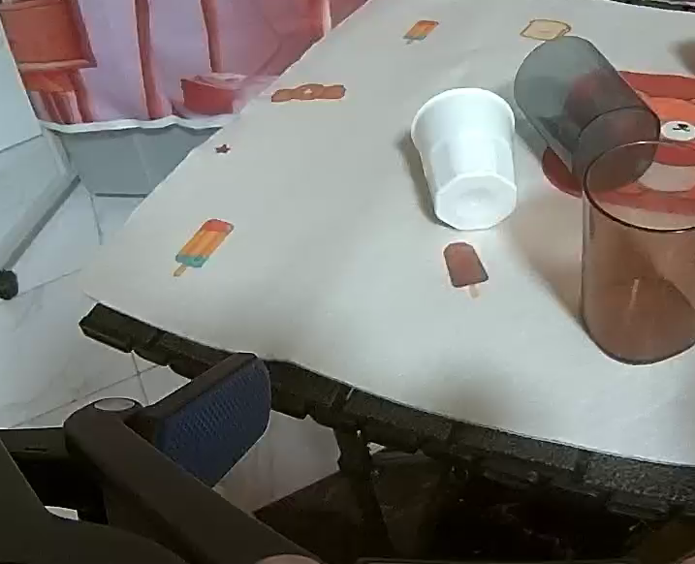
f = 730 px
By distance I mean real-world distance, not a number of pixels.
The spot at column 687, row 368 and the spot at column 652, row 78 are 29.6 centimetres apart.
From the lens, the spot at column 161, row 157 is about 127.7 centimetres away.
Of the spot at column 652, row 78 and the spot at column 237, row 557, the more distant from the viewpoint is the spot at column 652, row 78.
From the look of it, the spot at column 687, row 368 is 33.1 centimetres from the camera.
Relative to the camera, the spot at column 150, row 321 sits at a depth of 41.9 centimetres.
The spot at column 59, row 329 appears at a camera distance of 118.8 centimetres.
The vector from the spot at column 161, row 157 to the spot at column 237, row 557 has a length of 127.6 centimetres.
